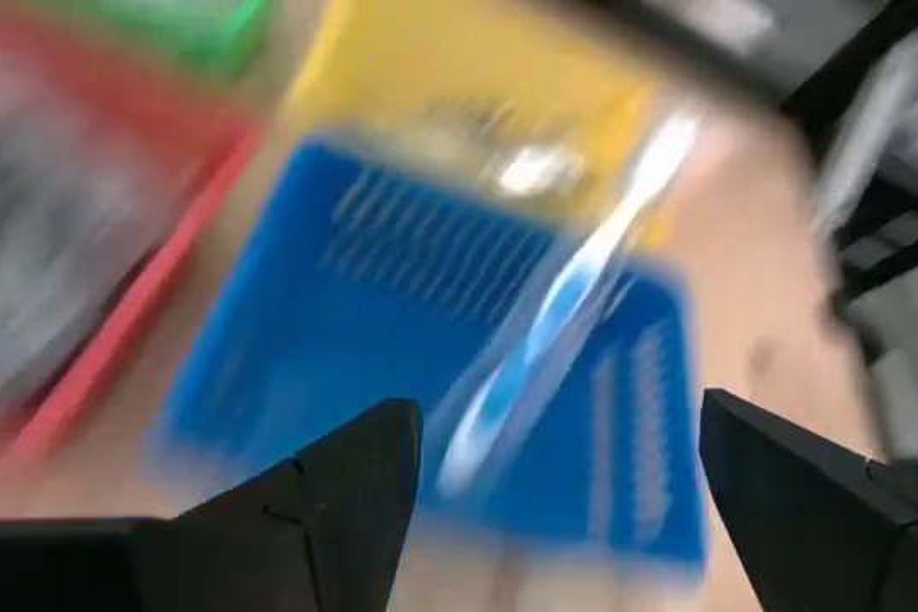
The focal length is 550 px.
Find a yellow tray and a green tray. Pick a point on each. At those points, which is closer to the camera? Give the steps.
Yellow tray: at (405, 53), depth ≈ 26.4 cm
Green tray: at (208, 31), depth ≈ 19.3 cm
Compare the depths: 19.3 < 26.4
Answer: green tray
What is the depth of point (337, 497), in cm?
6.6
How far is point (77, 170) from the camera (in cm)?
16.3
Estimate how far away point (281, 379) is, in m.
0.192
